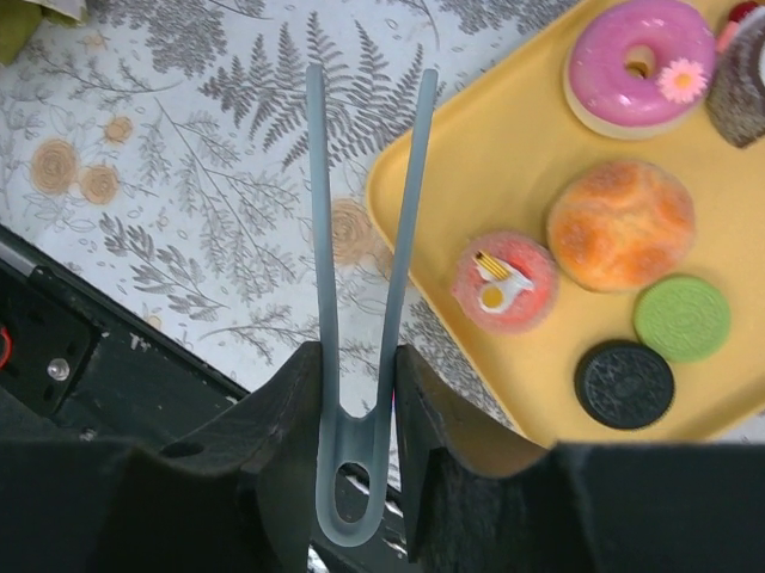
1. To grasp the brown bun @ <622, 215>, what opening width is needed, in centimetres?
about 6.6 cm
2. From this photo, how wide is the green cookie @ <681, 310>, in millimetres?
about 45 mm
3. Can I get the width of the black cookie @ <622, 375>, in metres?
about 0.046 m
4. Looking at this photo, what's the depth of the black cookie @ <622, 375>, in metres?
about 0.260 m
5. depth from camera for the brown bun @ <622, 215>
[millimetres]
about 241 mm
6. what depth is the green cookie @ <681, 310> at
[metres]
about 0.260 m
